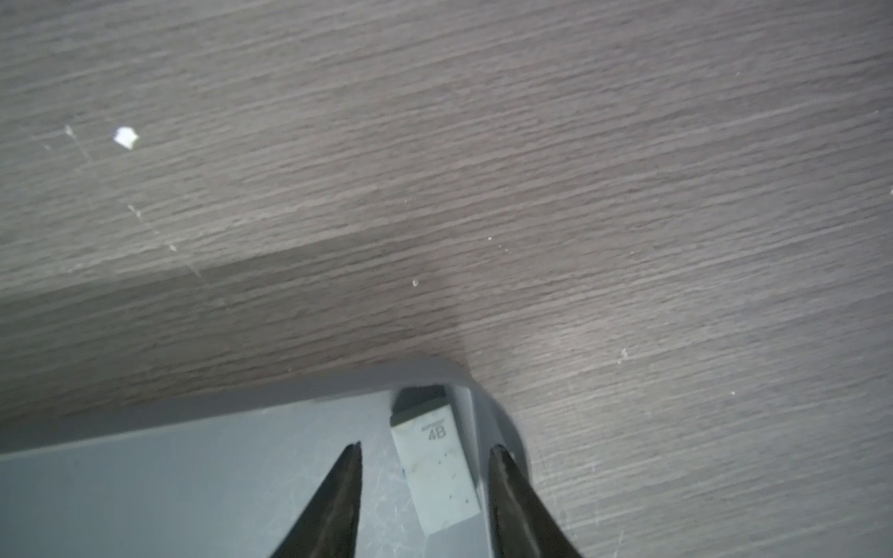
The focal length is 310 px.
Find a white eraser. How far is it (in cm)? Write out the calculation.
Pixel: (426, 436)
Opposite edges: (419, 415), (453, 524)
Apparent size = sqrt((453 - 419)^2 + (524 - 415)^2) = 114 px
Physical size: about 4.1 cm
Distance = focal length * physical size / apparent size = 310 * 4.1 / 114 = 11.1 cm
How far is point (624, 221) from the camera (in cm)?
12.5
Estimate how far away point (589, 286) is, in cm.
12.7
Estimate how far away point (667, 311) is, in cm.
13.0
